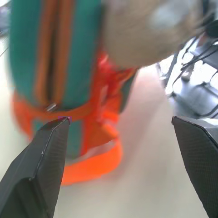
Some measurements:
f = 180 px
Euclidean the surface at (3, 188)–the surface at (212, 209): 3.0 in
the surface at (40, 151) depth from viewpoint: 2.5 in
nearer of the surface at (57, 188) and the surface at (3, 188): the surface at (3, 188)
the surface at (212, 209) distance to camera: 2.7 in
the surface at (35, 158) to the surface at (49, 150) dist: 0.3 in
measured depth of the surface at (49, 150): 2.6 in
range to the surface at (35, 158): 2.4 in
